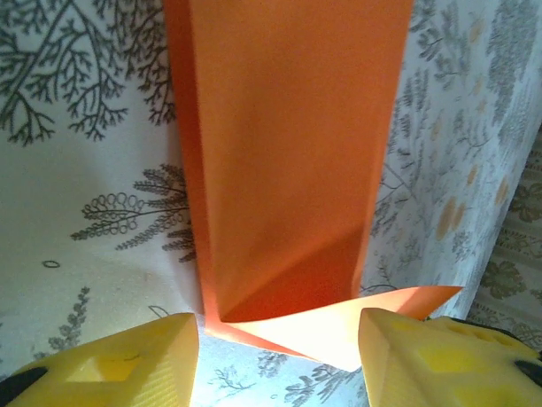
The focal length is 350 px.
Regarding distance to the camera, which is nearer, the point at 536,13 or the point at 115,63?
the point at 115,63

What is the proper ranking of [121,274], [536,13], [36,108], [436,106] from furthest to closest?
1. [536,13]
2. [436,106]
3. [121,274]
4. [36,108]

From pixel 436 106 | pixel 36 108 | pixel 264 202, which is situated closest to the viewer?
pixel 36 108

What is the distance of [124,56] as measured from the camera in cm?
6.8

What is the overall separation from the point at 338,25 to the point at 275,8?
0.029 meters

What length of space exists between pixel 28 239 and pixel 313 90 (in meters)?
0.086

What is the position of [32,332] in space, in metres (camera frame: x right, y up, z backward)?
(-0.050, -0.027, -0.072)

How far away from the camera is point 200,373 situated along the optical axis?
11.6cm

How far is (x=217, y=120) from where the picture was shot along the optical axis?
0.087 meters

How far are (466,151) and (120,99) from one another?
0.891ft

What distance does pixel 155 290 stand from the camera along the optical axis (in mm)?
91

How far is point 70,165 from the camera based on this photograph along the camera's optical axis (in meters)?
0.067

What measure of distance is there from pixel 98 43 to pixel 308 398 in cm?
19.2

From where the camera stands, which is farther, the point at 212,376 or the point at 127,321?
the point at 212,376

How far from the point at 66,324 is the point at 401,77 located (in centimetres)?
15.5

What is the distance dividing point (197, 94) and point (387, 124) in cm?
10.4

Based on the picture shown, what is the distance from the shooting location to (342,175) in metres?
0.136

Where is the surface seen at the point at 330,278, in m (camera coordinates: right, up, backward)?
(0.027, -0.033, -0.154)

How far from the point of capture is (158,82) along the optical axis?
0.075 meters

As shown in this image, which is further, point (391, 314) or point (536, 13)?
point (536, 13)

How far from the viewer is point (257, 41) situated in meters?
0.088

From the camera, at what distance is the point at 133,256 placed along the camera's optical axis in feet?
0.273

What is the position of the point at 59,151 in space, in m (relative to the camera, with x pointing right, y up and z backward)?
(-0.040, 0.010, -0.065)
